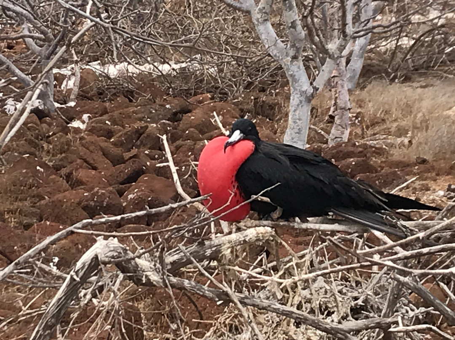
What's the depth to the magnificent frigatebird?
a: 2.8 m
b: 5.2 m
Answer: a
